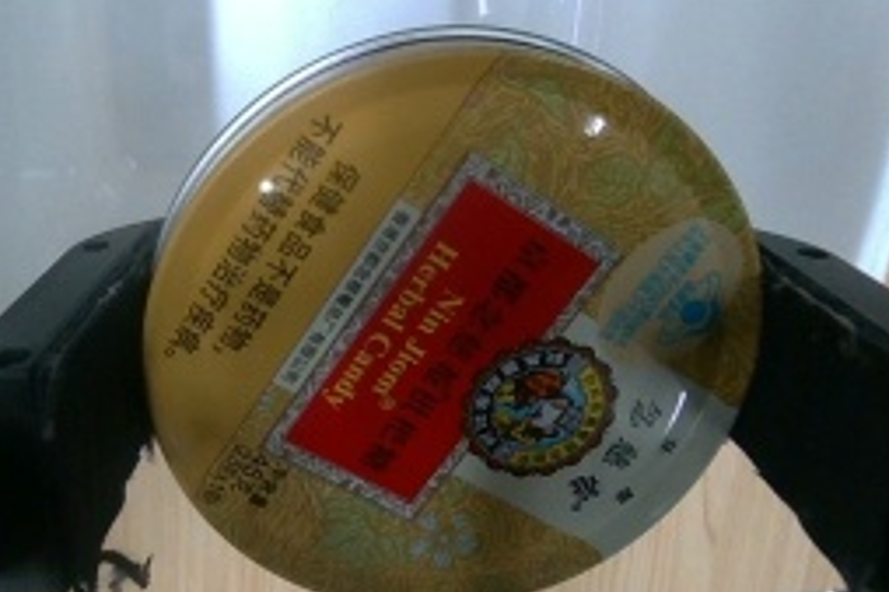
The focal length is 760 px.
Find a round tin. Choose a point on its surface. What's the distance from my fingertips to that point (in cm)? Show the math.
Where the fingertips would meet: at (423, 278), depth ≈ 11.2 cm
Round tin: at (453, 303), depth ≈ 7.9 cm
Forward = object depth − fingertip depth = 7.9 − 11.2 = -3.3 cm
Right of the fingertips ≈ 0.1 cm
Down from the fingertips ≈ 0.1 cm
Distance = √(forward² + right² + down²) = √((-3.3)² + 0.1² + 0.1²) = 3.3 cm
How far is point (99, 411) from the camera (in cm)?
7.7
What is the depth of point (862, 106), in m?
0.289
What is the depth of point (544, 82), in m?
0.074
